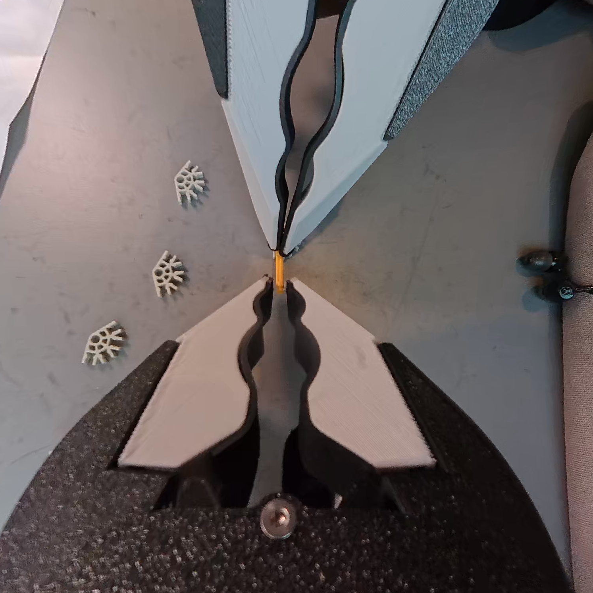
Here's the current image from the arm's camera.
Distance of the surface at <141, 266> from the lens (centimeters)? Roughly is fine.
16 centimeters.

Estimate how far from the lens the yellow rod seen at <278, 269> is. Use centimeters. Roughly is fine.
16 centimeters.

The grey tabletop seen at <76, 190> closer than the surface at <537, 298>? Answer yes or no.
Yes.

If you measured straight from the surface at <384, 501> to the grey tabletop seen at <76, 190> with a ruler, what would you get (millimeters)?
184 millimeters.

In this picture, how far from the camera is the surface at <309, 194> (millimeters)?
133 millimeters.

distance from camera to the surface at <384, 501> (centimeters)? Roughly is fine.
6 centimeters.

